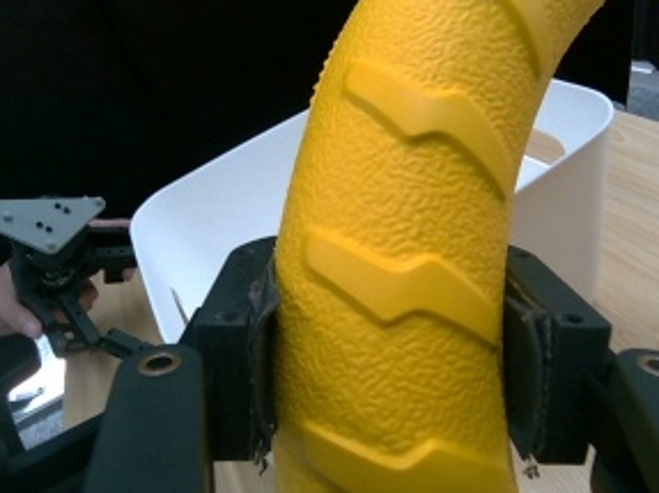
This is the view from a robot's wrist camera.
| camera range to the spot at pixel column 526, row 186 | 0.230 m |
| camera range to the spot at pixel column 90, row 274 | 0.426 m |
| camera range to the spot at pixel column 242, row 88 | 1.339 m |
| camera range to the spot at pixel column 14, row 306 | 0.397 m |
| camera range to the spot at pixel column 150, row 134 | 1.293 m |
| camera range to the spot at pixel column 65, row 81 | 1.156 m |
